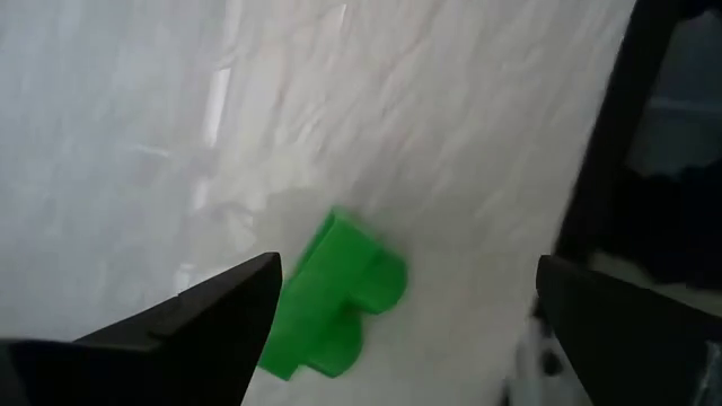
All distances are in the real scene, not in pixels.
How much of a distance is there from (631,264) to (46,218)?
0.881 feet

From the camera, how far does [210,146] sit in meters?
0.160

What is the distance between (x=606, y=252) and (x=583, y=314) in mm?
103

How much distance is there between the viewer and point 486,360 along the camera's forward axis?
172 mm

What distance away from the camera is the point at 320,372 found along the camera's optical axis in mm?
158

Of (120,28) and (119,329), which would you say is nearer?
(119,329)

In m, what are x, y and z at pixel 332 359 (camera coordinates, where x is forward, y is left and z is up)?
(0.155, 0.014, -0.065)

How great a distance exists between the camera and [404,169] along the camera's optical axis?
162 millimetres

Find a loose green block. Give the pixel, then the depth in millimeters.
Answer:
(334, 296), 140 millimeters

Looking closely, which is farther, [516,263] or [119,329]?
[516,263]

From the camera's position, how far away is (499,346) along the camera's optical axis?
17.1cm

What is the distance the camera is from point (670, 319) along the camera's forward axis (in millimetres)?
64

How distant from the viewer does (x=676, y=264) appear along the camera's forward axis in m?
0.167

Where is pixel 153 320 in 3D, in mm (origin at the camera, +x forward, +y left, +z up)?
(65, 38, -20)

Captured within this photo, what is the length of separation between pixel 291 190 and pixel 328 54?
0.061 m

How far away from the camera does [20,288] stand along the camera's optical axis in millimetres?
168

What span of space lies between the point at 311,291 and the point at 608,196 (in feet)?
0.451
